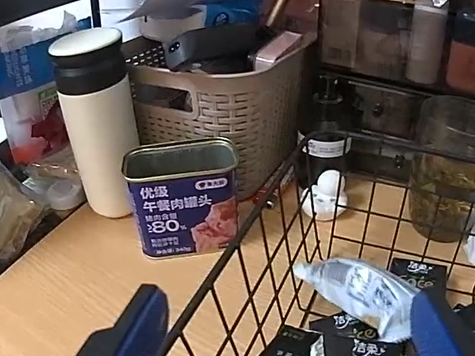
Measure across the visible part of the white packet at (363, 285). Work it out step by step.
Actual span: about 3.7 cm
Opposite edges: (344, 311), (377, 267)
Apparent span = sqrt((377 - 344)^2 + (311 - 267)^2) = 55 px
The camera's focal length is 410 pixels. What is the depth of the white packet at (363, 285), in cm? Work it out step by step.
Depth = focal length * actual span / apparent span = 410 * 3.7 / 55 = 27.6 cm
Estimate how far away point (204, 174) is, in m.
0.307
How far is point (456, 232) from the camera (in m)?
0.364
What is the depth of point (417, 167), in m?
0.350
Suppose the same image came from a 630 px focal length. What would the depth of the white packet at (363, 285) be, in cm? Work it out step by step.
Depth = focal length * actual span / apparent span = 630 * 3.7 / 55 = 42.4 cm
